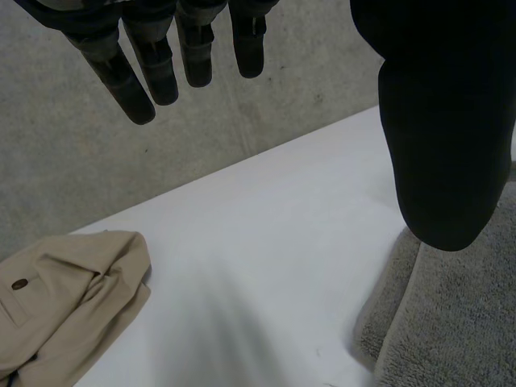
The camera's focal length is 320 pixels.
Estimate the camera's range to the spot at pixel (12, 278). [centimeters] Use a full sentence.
Seen from the camera, the spot at pixel (12, 278) lies at a depth of 35.1 cm.
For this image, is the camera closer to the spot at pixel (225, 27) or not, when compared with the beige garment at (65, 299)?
Nope.
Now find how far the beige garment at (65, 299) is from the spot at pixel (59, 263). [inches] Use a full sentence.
The direct distance between the spot at pixel (59, 263) and the beige garment at (65, 299) works out to 2.2 in.
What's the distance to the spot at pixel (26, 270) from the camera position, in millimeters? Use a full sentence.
The range from the camera to the spot at pixel (26, 270) is 362 mm.
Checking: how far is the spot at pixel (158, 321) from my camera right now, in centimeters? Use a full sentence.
The estimated depth of the spot at pixel (158, 321) from the camera is 33.0 cm.
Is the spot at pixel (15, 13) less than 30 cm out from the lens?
Nope.
